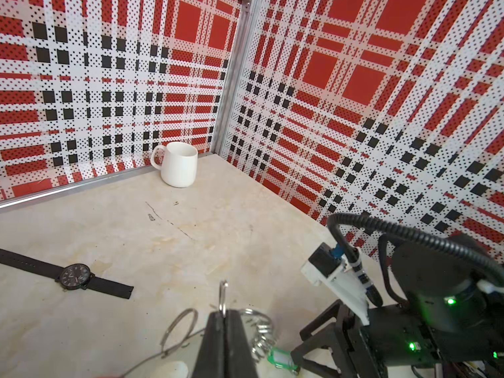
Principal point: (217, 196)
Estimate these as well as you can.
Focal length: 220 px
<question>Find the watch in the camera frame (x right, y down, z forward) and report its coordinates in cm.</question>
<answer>-22.6, 11.5, 34.1</answer>
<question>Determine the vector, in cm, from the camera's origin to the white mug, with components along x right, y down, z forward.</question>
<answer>-11.2, -6.8, 56.4</answer>
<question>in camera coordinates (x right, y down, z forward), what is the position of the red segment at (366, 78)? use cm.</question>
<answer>34.4, -26.6, 53.5</answer>
